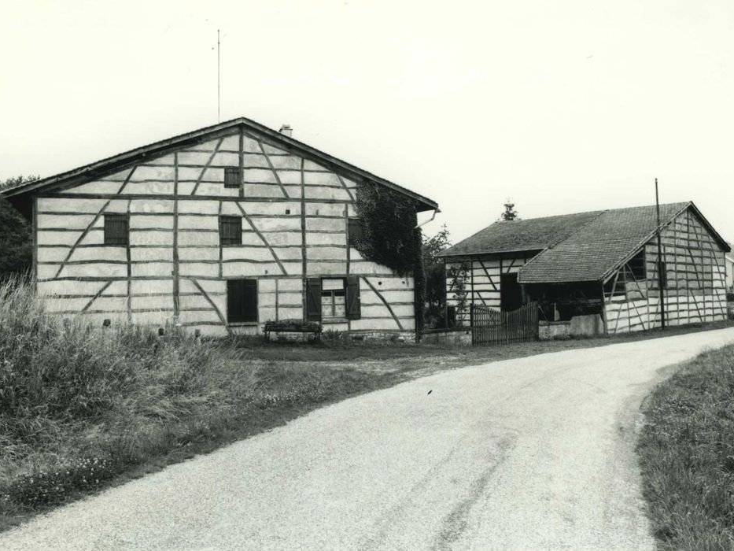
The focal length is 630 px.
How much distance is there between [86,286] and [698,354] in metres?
17.6

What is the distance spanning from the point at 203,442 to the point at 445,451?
2951mm

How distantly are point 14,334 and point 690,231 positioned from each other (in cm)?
3246

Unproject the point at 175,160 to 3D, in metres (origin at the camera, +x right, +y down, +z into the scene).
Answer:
(-6.25, -3.77, 20.53)

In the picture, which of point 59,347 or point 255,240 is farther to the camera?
point 255,240

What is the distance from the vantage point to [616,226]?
32.2 m

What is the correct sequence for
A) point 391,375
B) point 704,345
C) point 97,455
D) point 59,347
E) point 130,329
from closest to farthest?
point 97,455, point 59,347, point 130,329, point 391,375, point 704,345

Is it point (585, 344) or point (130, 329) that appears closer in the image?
point (130, 329)

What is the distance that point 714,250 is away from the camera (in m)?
35.1

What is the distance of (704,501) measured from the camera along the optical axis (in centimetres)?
533

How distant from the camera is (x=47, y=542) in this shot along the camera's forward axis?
187 inches

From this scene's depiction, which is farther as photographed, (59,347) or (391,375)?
(391,375)

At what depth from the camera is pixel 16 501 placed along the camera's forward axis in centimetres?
559

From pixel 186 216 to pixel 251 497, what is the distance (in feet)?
52.5

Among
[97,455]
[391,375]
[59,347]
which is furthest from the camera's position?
[391,375]

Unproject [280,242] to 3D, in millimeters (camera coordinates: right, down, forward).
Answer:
(-2904, -1122, 21085)

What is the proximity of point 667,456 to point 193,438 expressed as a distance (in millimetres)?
5449

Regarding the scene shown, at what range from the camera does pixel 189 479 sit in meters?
6.28

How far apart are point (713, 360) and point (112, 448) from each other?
12052 mm

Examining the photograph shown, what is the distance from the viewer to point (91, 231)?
19.7m

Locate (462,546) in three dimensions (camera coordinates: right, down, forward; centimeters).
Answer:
(70, 198, 459)

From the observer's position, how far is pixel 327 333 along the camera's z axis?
68.4 feet

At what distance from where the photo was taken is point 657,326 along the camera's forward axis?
1164 inches
